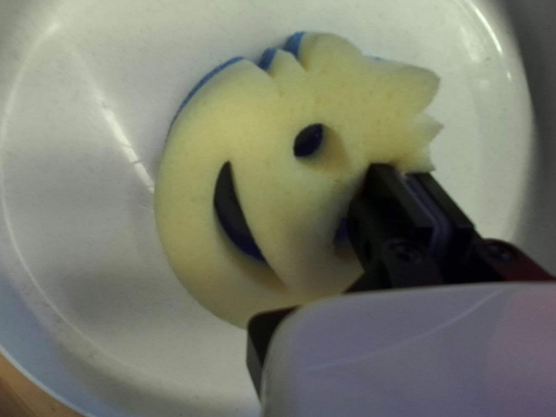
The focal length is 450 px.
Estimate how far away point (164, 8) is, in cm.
16.0
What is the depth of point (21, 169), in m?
0.181
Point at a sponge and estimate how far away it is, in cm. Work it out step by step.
Position in the image: (190, 208)
Edges: (196, 300), (364, 55)
Size in the image = √((364 − 196)² + (300 − 55)²) = 297 px
True size ≈ 10.3 cm
Depth = focal length × true size / size in the image = 450 × 10.3 / 297 = 15.6 cm
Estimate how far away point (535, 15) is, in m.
0.154
